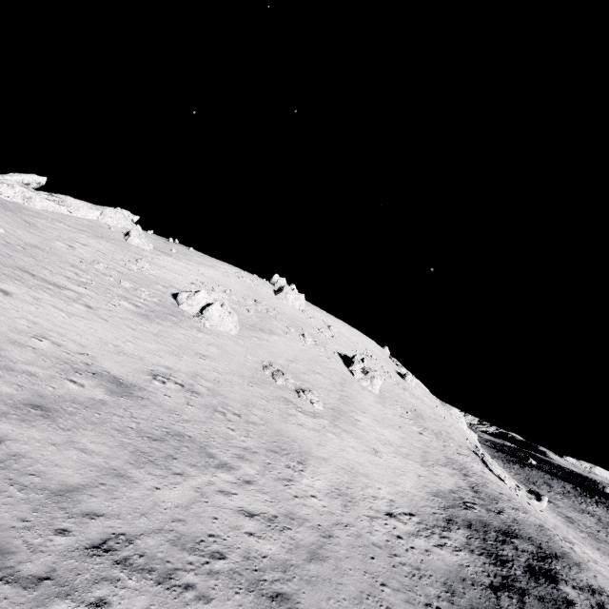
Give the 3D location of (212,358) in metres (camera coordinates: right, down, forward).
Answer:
(-7.63, 4.47, 25.31)

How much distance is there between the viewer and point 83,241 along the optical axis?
35.2 m

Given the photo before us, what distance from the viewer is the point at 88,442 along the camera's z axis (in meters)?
11.7

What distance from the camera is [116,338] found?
20.2 m

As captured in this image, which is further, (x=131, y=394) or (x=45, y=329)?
(x=45, y=329)

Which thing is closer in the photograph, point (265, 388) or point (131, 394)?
point (131, 394)

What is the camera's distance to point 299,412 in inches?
989

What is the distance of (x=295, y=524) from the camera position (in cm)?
1341

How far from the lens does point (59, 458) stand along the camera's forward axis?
1047 centimetres

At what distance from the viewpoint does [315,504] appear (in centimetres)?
1562

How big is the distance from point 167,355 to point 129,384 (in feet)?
17.8

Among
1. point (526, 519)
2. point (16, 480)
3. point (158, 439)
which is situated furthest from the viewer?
point (526, 519)

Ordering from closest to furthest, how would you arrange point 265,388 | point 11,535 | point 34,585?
point 34,585
point 11,535
point 265,388

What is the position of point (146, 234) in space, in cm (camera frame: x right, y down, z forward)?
(-2751, -1214, 5288)

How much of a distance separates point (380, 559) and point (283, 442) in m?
8.04

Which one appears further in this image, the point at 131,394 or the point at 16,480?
the point at 131,394

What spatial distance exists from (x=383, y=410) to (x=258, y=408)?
2261 centimetres

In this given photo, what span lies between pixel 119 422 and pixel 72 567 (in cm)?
645

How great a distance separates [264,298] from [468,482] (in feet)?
123

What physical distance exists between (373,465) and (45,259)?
103 feet

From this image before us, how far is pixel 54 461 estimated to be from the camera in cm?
1025

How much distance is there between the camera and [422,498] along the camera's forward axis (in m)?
23.0

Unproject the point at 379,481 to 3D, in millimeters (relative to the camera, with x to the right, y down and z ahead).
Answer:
(5408, 12849, 22047)
